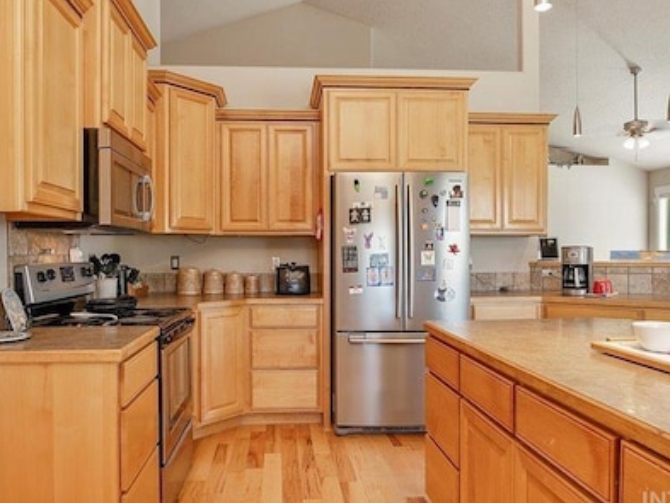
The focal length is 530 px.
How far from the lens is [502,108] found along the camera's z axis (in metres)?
4.40

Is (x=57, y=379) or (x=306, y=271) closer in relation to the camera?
(x=57, y=379)

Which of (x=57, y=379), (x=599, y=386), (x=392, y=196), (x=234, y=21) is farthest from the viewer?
(x=234, y=21)

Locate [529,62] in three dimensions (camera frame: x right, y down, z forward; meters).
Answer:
(1.61, -1.58, 4.43)

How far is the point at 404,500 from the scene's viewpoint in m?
2.63

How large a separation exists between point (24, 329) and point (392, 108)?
2.61 metres

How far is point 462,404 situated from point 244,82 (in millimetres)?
3247

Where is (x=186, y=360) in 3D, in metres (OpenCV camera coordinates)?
(-0.79, 0.58, 2.79)

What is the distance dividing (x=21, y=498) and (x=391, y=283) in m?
2.39

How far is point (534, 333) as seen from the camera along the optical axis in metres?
2.11

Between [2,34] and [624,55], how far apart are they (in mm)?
6018

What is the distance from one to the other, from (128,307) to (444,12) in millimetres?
4831

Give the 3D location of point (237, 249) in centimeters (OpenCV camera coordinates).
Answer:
(-79, -2, 421)

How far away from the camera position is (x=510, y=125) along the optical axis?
4237 mm

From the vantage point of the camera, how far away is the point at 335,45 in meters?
6.79

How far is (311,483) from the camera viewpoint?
9.16 feet

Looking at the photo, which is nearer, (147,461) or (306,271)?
(147,461)

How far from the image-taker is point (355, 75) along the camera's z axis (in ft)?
11.8

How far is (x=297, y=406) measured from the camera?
3.66 metres

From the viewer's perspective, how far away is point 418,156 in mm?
3631

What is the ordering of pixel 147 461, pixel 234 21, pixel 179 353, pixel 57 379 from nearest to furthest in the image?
1. pixel 57 379
2. pixel 147 461
3. pixel 179 353
4. pixel 234 21

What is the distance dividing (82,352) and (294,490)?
4.81 feet

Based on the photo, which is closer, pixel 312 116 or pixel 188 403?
pixel 188 403
